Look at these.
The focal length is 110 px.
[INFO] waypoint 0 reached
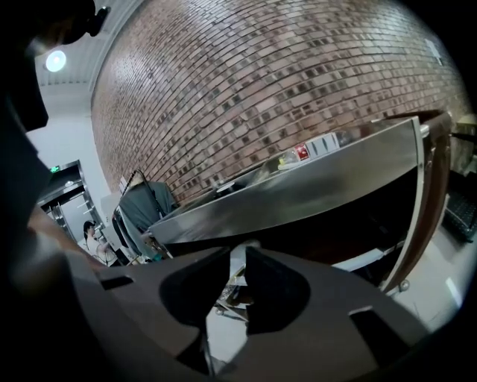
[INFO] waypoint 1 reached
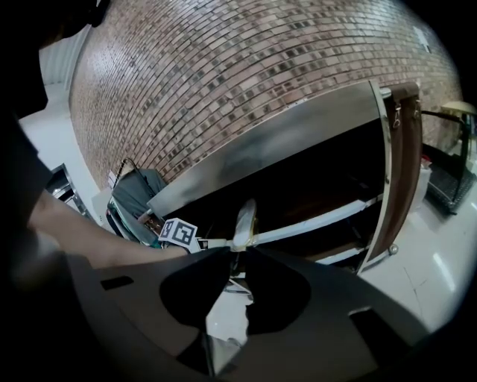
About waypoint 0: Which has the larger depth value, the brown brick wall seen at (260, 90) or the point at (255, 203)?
The brown brick wall seen at (260, 90).
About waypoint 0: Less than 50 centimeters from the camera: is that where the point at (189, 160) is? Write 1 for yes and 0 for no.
0
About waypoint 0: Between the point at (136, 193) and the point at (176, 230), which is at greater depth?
The point at (136, 193).
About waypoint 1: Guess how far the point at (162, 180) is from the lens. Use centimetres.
Approx. 94.5 centimeters.
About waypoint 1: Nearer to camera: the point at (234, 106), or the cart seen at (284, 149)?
The cart seen at (284, 149).
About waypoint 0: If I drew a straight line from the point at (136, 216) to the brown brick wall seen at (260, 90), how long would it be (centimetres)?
Approx. 118.4 centimeters.
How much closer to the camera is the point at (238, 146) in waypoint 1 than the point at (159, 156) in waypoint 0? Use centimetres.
66.1 centimeters.
